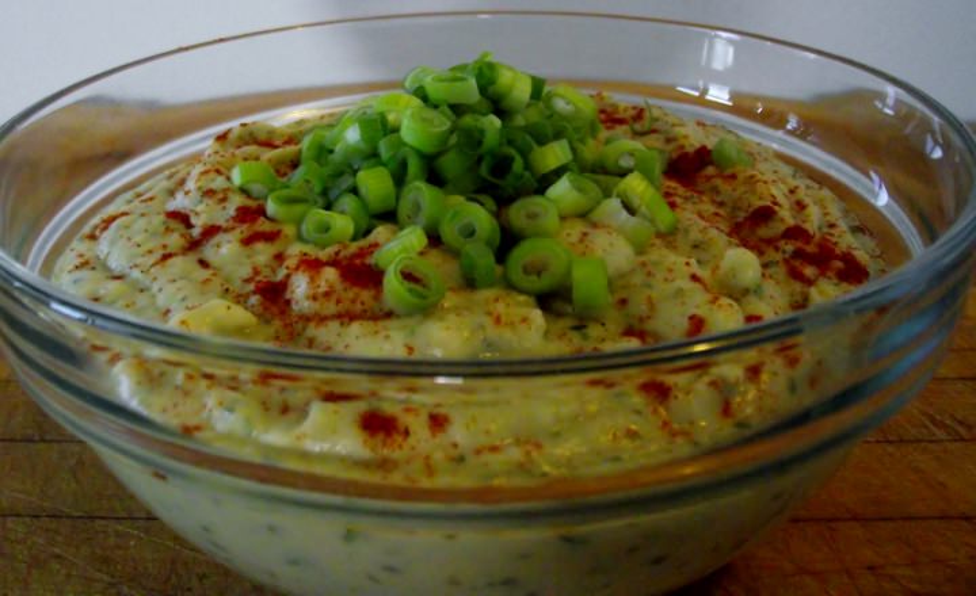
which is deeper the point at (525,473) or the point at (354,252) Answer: The point at (354,252).
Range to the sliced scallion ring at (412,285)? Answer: 24.7 cm.
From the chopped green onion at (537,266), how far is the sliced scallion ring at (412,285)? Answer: 2.1 cm.
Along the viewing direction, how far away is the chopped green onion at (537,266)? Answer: 25.5 cm.
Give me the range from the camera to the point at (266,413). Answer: 22.8 cm.
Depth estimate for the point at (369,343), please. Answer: 24.5 cm.
